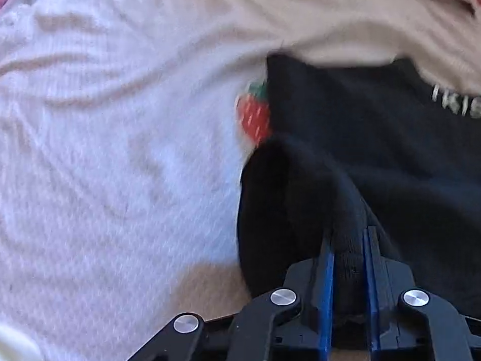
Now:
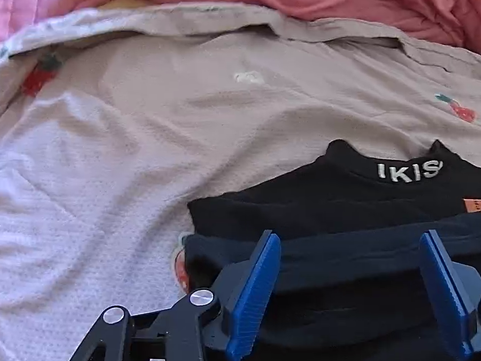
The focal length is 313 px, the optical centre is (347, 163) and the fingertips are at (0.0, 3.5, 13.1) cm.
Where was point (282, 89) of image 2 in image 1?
[364, 6]
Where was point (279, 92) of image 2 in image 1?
[361, 7]
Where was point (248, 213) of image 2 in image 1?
[320, 80]
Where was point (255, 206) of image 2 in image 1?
[328, 77]
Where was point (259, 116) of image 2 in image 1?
[341, 18]
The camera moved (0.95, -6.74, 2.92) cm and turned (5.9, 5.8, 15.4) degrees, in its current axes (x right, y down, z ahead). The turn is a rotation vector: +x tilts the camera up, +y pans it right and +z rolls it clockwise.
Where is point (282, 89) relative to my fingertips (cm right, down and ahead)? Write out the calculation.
In image 1: (364, 6)
Lens distortion: too large to triangulate
Depth: about 32.5 cm
Right of the camera: about -6.9 cm
Down from the camera: about -7.9 cm
From the fingertips = (right, down, depth) - fingertips = (-6.9, -7.9, 32.5) - (0.0, 3.5, 13.1) = (-6.9, -11.4, 19.4) cm
Would closing now pinch that exact spot? no
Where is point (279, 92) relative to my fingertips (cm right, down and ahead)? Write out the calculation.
In image 1: (361, 7)
Lens distortion: too large to triangulate
Depth: about 31.8 cm
Right of the camera: about -7.1 cm
Down from the camera: about -7.4 cm
From the fingertips = (right, down, depth) - fingertips = (-7.1, -7.4, 31.8) - (0.0, 3.5, 13.1) = (-7.1, -10.9, 18.7) cm
Would closing now pinch that exact spot? no
